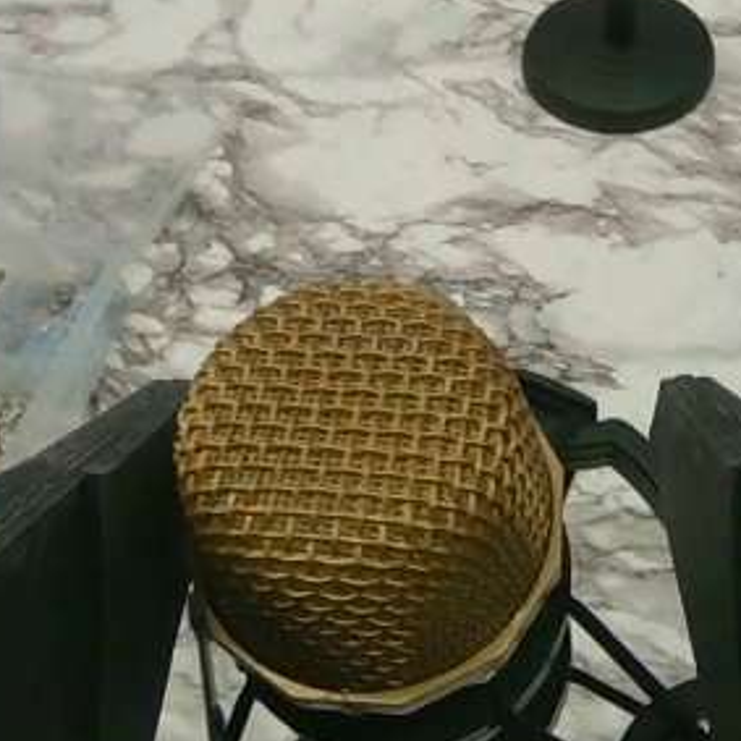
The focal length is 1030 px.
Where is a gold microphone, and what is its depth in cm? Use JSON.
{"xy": [370, 472], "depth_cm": 10.9}
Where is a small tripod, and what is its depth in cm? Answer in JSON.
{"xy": [619, 61], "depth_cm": 57.6}
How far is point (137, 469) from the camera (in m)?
0.120
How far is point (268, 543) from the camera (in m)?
0.109
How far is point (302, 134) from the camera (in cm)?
58.3
